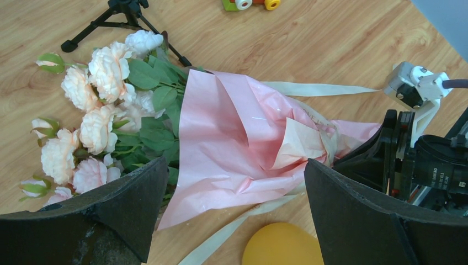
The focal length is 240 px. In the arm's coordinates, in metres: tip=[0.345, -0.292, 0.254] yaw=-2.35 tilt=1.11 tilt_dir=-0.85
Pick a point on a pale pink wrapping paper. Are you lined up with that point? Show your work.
Pale pink wrapping paper: pixel (236, 111)
Where the gripper would land if lowered straight down: (218, 173)
Gap right in the image ≈ 0.024 m
Gap up in the image ≈ 0.085 m
Image right, in the arm's axes = (cos(yaw), sin(yaw)) = (cos(-2.35), sin(-2.35)) = (-0.703, -0.711)
Image up, in the arm's axes = (-sin(yaw), cos(yaw)) = (0.711, -0.703)
Move = gap right · image right + gap up · image up = 0.024 · (-0.703, -0.711) + 0.085 · (0.711, -0.703) = (0.044, -0.077) m
Target = tip + move = (0.345, -0.292) + (0.044, -0.077) = (0.389, -0.369) m
Length of the move = √(0.044² + (-0.077)²) = 0.089 m
Lined up (within 0.02 m)? 0.089 ≥ 0.02, so no
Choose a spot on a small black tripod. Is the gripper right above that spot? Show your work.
Small black tripod: pixel (132, 15)
Where the gripper would land if lowered straight down: (218, 173)
Gap right in the image ≈ -0.132 m
Gap up in the image ≈ 0.231 m
Image right, in the arm's axes = (cos(yaw), sin(yaw)) = (cos(-2.35), sin(-2.35)) = (-0.703, -0.711)
Image up, in the arm's axes = (-sin(yaw), cos(yaw)) = (0.711, -0.703)
Move = gap right · image right + gap up · image up = -0.132 · (-0.703, -0.711) + 0.231 · (0.711, -0.703) = (0.257, -0.069) m
Target = tip + move = (0.345, -0.292) + (0.257, -0.069) = (0.602, -0.361) m
Length of the move = √(0.257² + (-0.069)²) = 0.266 m
Lined up (within 0.02 m)? 0.266 ≥ 0.02, so no
